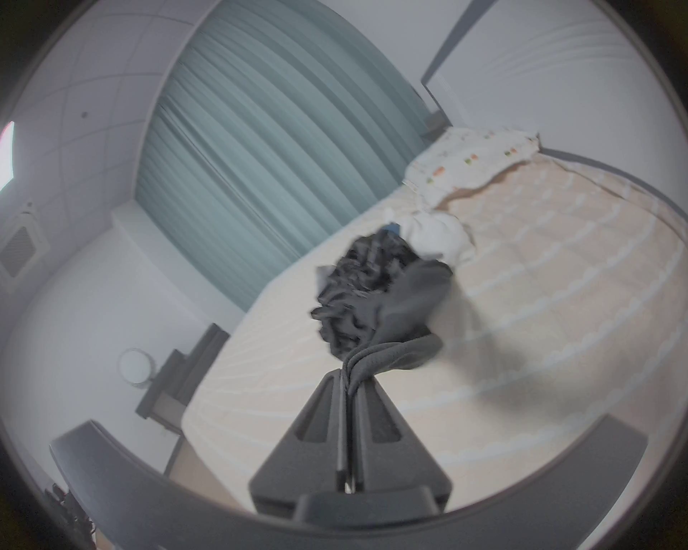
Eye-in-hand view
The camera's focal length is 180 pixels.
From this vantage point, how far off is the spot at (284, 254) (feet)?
6.4
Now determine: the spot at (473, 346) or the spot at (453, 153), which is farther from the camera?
spot at (453, 153)
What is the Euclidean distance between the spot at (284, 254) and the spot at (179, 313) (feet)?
6.7
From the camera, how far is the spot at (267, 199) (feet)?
5.3
